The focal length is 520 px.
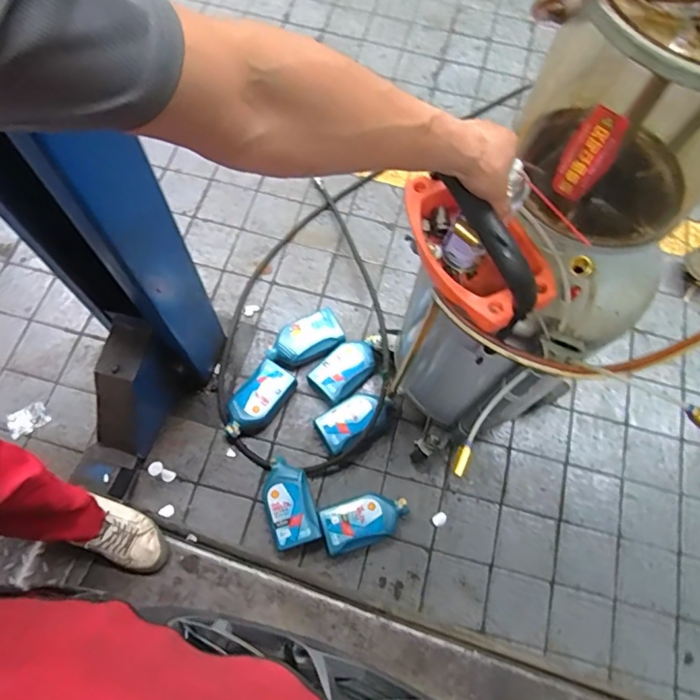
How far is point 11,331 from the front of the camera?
142.9cm

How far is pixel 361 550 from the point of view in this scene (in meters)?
1.273

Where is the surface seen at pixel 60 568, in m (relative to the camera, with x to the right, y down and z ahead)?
(-0.609, 0.461, 1.091)

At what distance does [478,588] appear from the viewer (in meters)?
1.217

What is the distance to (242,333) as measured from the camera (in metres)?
1.491

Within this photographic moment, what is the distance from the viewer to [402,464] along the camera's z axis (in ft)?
4.433

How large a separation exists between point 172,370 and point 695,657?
4.396 ft

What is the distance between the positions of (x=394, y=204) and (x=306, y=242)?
0.334 meters

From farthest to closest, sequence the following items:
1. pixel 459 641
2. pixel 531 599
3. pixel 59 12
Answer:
pixel 531 599, pixel 459 641, pixel 59 12

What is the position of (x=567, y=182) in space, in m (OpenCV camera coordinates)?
(0.246, -0.190, 0.585)

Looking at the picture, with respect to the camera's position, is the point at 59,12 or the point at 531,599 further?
the point at 531,599

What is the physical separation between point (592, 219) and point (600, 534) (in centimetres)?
86.5

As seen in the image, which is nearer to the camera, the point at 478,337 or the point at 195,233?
the point at 478,337

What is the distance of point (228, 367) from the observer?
1.458m

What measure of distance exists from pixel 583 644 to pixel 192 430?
3.469 feet

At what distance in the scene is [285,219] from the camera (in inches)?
64.72

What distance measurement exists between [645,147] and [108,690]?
86.3 centimetres

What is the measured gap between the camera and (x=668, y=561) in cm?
119.3

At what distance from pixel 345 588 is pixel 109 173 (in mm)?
965

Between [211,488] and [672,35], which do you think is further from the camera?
[211,488]

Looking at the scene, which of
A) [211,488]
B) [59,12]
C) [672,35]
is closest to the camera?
[59,12]

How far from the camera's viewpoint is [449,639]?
1.080 m

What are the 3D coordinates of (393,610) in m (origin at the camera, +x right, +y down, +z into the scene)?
(0.097, 0.575, 1.140)
